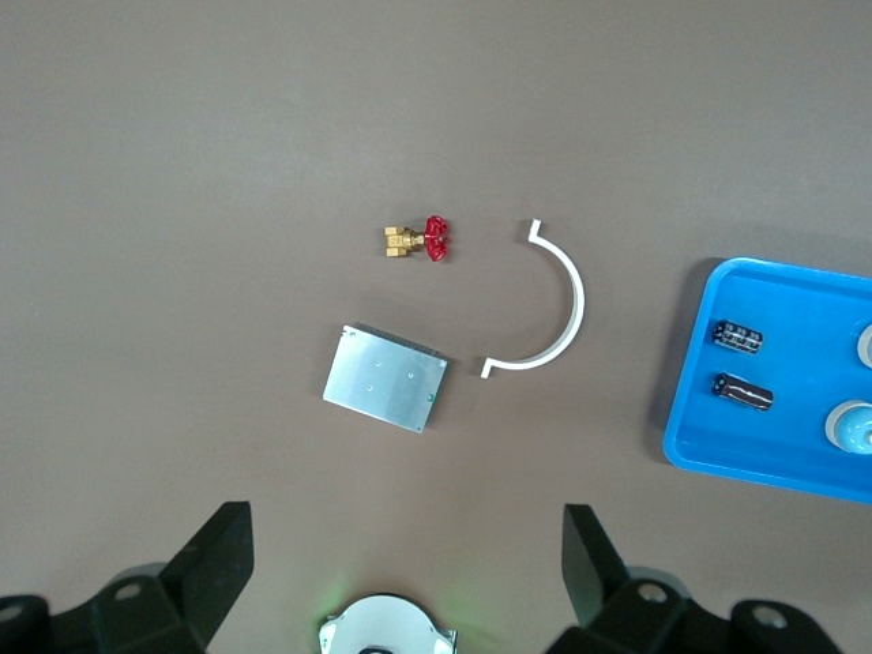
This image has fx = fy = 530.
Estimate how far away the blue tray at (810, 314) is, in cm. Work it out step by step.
Actual size ≈ 26.2 cm
Edges: (765, 483), (803, 268)
Size in pixels = sqrt((803 - 765)^2 + (483 - 268)^2) = 218 px
Depth = focal length * actual size / size in pixels = 530 * 26.2 / 218 = 63.7 cm
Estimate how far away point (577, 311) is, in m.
0.624
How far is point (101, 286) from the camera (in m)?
0.677
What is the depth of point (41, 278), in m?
0.680
